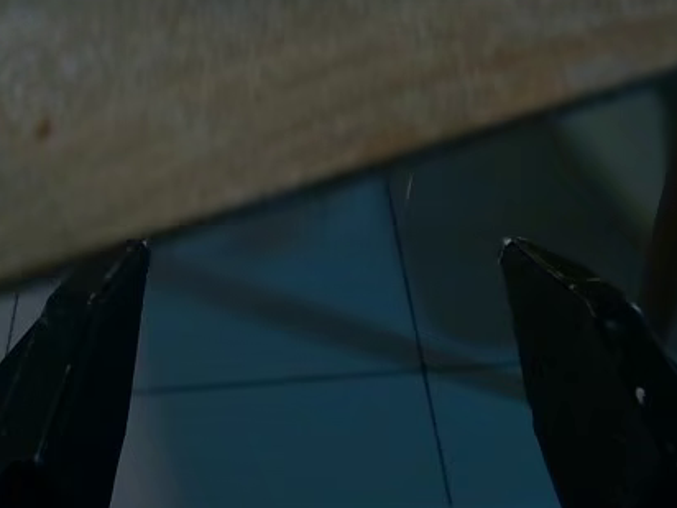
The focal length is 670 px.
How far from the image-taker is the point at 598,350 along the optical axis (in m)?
0.080

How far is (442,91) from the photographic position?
163 millimetres

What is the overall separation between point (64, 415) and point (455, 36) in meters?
0.140

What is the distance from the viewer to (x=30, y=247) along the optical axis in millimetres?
137

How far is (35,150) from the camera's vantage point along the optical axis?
15.1cm

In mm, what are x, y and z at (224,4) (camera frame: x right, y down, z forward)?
(-32, -69, 177)

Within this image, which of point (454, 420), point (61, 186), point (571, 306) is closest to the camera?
point (571, 306)

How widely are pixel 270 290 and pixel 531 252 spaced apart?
758 mm

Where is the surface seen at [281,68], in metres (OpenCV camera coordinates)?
(-0.015, -0.047, 0.165)

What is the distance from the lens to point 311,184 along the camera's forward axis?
0.490 feet

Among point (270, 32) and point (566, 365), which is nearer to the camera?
point (566, 365)

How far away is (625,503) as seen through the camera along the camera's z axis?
0.075m

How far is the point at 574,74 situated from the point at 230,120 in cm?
8.6

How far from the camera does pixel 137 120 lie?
15.6 cm

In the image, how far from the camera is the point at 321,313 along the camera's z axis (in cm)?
83.9

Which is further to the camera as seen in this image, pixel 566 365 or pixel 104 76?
pixel 104 76

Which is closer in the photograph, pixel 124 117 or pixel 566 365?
pixel 566 365

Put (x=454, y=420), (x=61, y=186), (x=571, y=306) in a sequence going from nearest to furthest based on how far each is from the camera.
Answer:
(x=571, y=306) < (x=61, y=186) < (x=454, y=420)

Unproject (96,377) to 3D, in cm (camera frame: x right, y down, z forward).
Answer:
(-2.9, 1.5, 7.8)

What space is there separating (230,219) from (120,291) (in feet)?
0.197

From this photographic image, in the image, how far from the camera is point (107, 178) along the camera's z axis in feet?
0.484

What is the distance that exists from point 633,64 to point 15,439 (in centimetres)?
16.2
